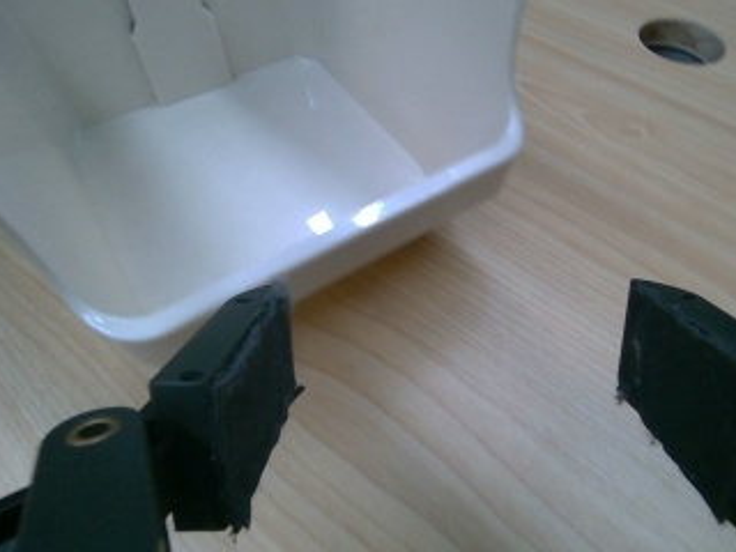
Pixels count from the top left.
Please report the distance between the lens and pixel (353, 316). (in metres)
0.186 m
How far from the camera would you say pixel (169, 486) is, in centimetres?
6.8 cm
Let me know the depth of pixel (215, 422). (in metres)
0.067 m
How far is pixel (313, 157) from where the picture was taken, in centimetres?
23.6 cm
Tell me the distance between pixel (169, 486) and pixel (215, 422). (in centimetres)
1.1 cm
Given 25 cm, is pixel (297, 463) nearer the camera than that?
yep
